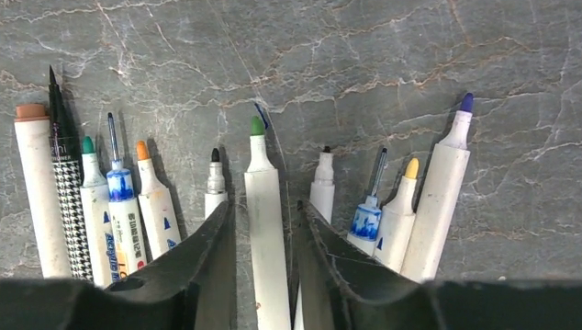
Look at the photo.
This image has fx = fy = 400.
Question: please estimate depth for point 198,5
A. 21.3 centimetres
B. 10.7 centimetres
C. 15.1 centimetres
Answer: C. 15.1 centimetres

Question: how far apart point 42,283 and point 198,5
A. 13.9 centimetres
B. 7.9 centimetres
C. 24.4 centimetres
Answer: A. 13.9 centimetres

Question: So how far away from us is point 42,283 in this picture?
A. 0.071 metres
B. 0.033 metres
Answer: B. 0.033 metres

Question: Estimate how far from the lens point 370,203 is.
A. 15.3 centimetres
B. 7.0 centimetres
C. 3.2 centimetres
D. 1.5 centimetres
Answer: A. 15.3 centimetres

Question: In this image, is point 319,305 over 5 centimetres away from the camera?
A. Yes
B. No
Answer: A. Yes

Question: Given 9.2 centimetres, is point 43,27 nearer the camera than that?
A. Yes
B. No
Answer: B. No

